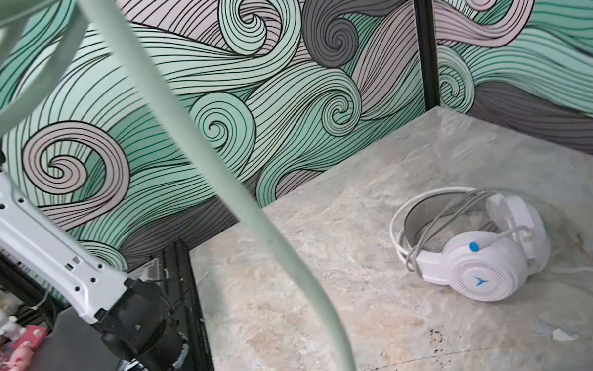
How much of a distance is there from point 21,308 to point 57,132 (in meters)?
0.37

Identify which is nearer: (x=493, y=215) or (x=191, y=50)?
(x=493, y=215)

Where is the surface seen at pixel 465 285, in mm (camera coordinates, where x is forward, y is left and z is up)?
(407, -219, -122)

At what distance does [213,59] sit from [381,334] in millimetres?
572

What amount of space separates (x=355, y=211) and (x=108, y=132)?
0.50 m

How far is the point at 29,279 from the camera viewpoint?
28.04 inches

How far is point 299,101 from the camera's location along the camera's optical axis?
79.8 centimetres

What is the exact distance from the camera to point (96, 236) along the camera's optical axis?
741mm

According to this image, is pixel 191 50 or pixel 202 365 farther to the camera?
pixel 191 50

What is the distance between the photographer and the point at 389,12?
797 millimetres

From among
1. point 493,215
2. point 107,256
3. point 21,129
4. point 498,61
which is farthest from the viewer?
point 107,256

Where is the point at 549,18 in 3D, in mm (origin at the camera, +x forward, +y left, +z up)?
(570, -436, 267)

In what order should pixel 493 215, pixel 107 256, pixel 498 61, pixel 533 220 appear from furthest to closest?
pixel 107 256
pixel 498 61
pixel 493 215
pixel 533 220

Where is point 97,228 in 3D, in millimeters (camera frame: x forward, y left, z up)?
(737, 421, -90)

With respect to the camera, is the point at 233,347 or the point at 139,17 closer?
the point at 233,347

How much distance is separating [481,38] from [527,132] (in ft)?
0.69

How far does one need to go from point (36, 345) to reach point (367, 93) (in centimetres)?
88.3

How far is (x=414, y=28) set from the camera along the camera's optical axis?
83.3 centimetres

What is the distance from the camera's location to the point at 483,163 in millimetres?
638

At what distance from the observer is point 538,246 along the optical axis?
376 mm

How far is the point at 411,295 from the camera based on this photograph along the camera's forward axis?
1.539 ft

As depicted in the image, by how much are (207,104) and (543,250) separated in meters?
0.64

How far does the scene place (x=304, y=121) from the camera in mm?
819
